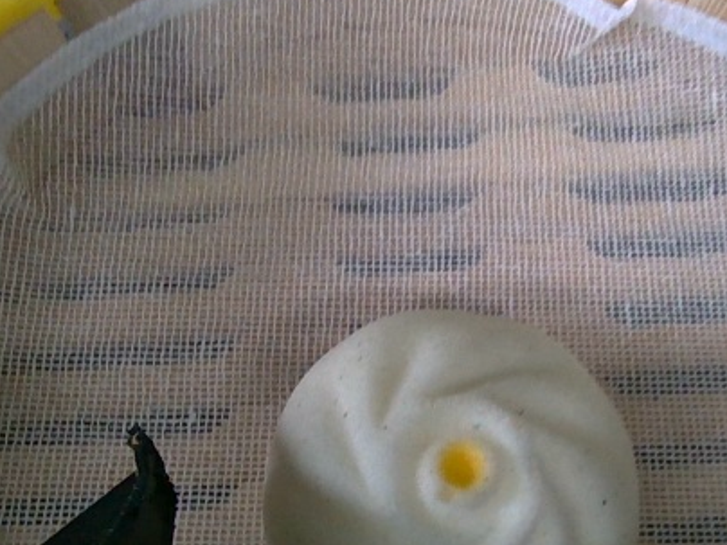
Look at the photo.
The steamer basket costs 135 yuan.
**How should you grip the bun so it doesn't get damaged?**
Gently, without squeezing it

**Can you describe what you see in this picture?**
A pale, round bun with swirling folds and a yellow center sits on a mesh cloth over a slatted surface, with a dark gripper tip at the lower left.

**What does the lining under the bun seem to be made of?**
It seems to be made of a loosely woven, gauze-like cloth.

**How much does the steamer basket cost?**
The steamer basket costs 135 yuan.

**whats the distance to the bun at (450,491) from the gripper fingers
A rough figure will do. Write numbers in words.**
Fourteen millimetres

